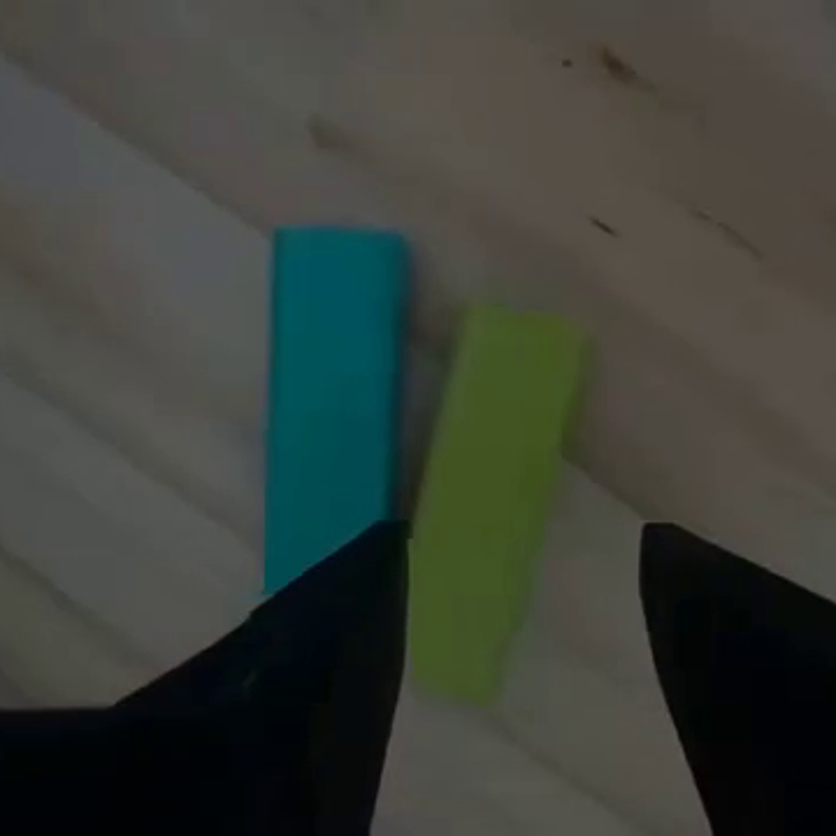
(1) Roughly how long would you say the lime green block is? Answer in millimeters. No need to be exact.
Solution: About 77 millimetres.
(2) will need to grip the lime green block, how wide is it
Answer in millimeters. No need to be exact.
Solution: About 26 millimetres.
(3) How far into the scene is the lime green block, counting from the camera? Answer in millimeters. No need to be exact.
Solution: About 147 millimetres.
